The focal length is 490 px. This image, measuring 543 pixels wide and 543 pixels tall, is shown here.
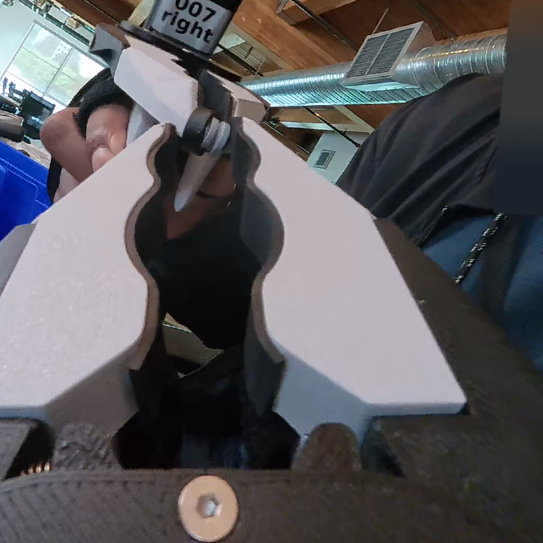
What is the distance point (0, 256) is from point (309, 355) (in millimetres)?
55

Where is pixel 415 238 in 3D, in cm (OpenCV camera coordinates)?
(9.8, -2.9, 36.6)

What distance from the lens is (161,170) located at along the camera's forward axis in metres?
0.113

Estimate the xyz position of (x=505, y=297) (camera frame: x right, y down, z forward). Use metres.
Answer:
(0.129, 0.009, 0.307)

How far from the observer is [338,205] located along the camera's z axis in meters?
0.101

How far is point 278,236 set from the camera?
0.093 m

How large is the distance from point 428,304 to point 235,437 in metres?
0.385

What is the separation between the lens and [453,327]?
0.081 metres

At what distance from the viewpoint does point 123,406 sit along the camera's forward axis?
7.4 cm

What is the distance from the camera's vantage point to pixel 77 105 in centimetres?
22.0

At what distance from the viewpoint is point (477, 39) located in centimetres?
297.1

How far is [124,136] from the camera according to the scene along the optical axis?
200 millimetres

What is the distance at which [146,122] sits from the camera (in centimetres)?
17.3

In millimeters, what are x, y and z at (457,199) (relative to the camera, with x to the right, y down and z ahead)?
(123, -54, 348)
